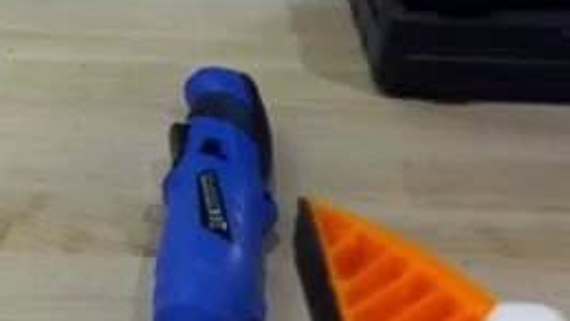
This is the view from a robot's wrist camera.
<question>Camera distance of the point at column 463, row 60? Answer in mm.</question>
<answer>Seen from the camera, the point at column 463, row 60 lies at a depth of 522 mm.</answer>
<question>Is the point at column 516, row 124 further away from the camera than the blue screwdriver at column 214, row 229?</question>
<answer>yes</answer>
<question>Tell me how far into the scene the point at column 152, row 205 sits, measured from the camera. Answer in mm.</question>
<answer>Seen from the camera, the point at column 152, row 205 lies at a depth of 428 mm.</answer>
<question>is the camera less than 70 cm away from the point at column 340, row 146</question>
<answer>yes</answer>
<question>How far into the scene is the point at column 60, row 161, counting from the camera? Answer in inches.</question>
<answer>The point at column 60, row 161 lies at roughly 17.6 in from the camera.</answer>
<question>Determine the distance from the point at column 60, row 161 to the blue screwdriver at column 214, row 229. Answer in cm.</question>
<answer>The estimated distance from the blue screwdriver at column 214, row 229 to the point at column 60, row 161 is 13.6 cm.</answer>
